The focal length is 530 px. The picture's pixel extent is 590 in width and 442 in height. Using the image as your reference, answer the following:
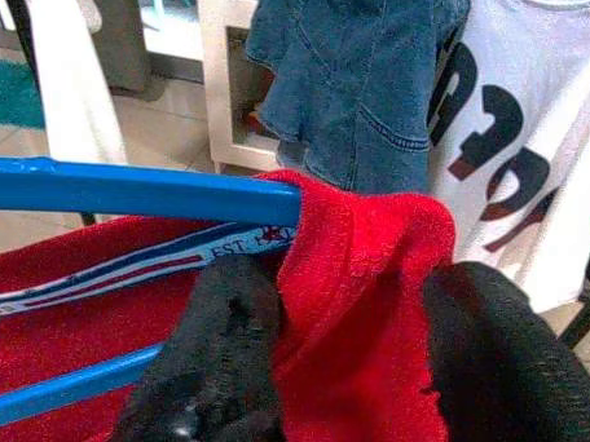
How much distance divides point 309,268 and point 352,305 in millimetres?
15

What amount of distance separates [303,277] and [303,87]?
0.49 m

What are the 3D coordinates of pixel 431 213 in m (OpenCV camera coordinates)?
(0.025, -0.001, 0.097)

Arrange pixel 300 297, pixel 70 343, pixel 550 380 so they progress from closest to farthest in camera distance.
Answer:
pixel 550 380
pixel 300 297
pixel 70 343

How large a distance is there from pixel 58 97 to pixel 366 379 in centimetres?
49.2

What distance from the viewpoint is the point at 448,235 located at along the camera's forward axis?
98 millimetres

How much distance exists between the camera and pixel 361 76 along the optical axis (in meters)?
0.48

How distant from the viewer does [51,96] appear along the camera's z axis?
51.3 cm

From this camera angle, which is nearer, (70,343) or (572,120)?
(70,343)

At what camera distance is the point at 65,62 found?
488mm

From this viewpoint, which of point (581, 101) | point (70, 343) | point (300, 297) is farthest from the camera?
point (581, 101)

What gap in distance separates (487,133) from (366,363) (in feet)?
1.47

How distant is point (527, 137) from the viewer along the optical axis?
47.6cm

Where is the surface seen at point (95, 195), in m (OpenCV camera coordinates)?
(-0.039, -0.005, 0.101)

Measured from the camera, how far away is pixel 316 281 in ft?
0.31

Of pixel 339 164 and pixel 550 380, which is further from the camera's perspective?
pixel 339 164

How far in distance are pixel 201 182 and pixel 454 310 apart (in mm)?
53

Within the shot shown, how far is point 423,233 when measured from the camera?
9.7cm

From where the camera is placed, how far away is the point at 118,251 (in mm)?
120

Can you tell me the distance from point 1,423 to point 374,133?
399mm

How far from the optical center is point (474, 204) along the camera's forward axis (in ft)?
1.80

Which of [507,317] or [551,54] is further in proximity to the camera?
[551,54]

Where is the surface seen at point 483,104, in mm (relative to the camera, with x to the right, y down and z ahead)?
(182, -113, 497)
